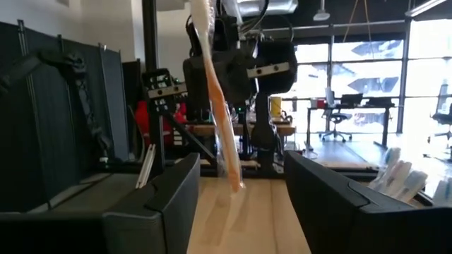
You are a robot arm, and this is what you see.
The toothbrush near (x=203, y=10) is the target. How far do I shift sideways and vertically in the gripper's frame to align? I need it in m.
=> 0.027m left, 0.076m up
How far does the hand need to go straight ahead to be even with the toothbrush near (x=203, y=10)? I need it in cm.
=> 10.1cm
